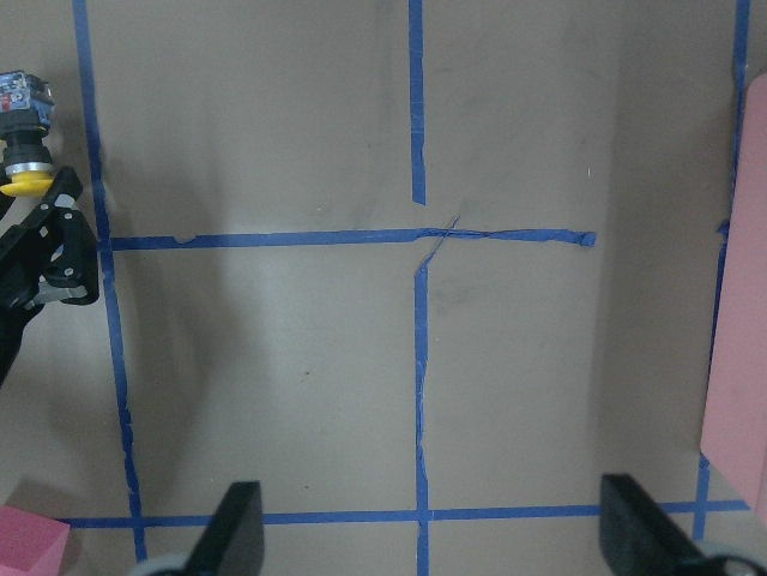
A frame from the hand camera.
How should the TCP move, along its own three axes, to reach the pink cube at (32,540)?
left: 0.305 metres; down: 0.178 metres; forward: 0.274 metres
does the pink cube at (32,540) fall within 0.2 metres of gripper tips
no
